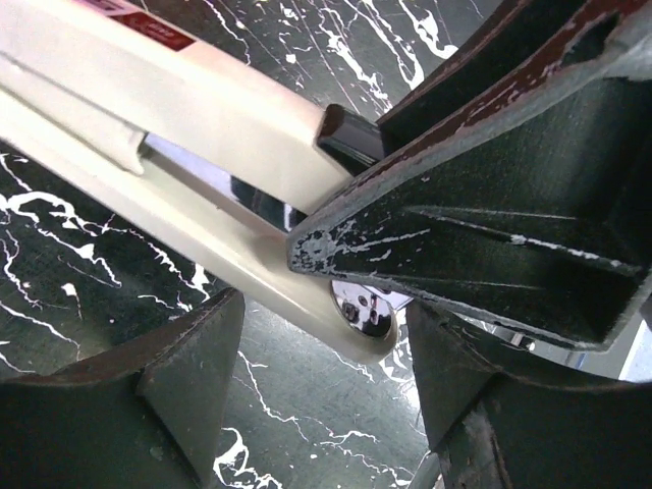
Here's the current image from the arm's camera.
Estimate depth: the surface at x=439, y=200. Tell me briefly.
Somewhere near 8.9 cm.

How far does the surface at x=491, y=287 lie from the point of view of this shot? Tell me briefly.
Around 10.1 cm.

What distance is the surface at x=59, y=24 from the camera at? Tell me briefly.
I'd say 8.3 cm.

